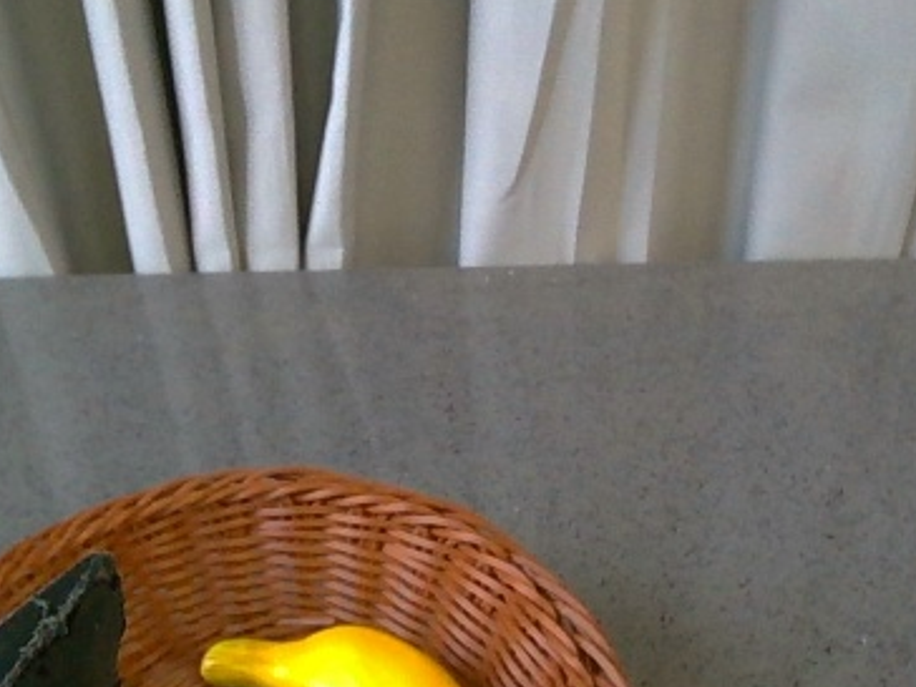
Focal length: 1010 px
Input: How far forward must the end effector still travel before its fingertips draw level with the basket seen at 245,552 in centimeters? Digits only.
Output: 21.4
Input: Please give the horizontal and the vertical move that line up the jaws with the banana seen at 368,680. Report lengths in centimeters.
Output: 3.6 left, 17.9 down
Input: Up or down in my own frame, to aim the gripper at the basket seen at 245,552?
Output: down
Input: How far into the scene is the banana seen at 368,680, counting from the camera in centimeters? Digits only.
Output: 32.2
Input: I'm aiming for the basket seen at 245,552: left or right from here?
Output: left
